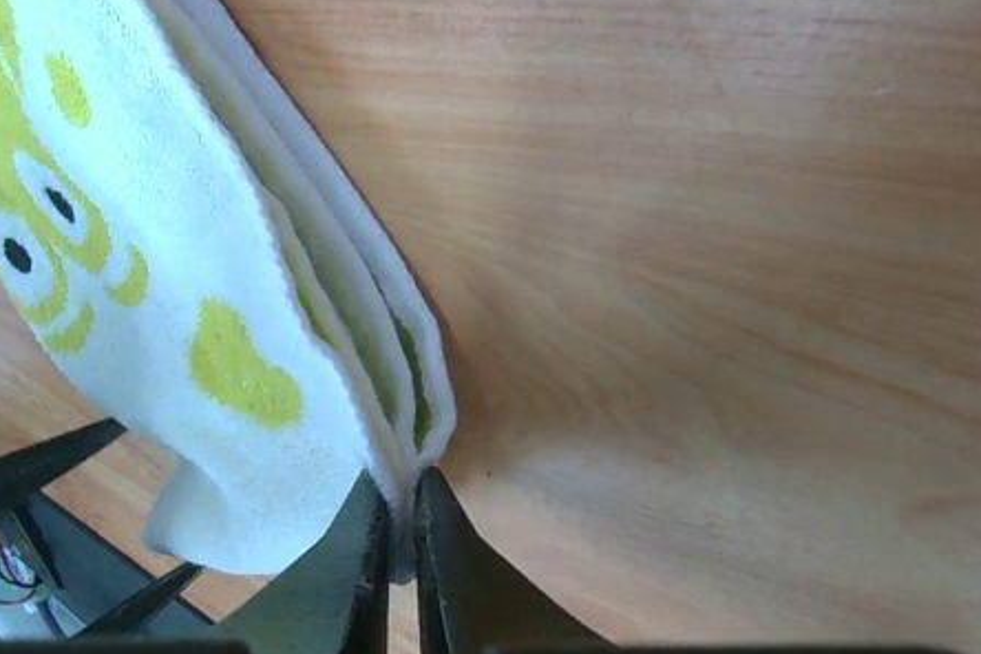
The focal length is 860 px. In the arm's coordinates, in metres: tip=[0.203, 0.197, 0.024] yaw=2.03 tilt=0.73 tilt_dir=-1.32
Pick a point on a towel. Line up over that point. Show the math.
Towel: at (3, 3)
Where the gripper would land: (457, 446)
Error right in the picture ≈ -0.091 m
Error up in the picture ≈ 0.065 m
Picture right, in the arm's axes = (cos(yaw), sin(yaw)) = (cos(2.03), sin(2.03)) = (-0.443, 0.896)
Picture up, in the arm's axes = (-sin(yaw), cos(yaw)) = (-0.896, -0.443)
Move = error right · picture right + error up · picture up = -0.091 · (-0.443, 0.896) + 0.065 · (-0.896, -0.443) = (-0.018, -0.110) m
Target = tip + move = (0.203, 0.197) + (-0.018, -0.110) = (0.185, 0.087) m
Length of the move = √((-0.018)² + (-0.110)²) = 0.111 m
Already lined up (within 0.02 m)? 0.111 ≥ 0.02, so no
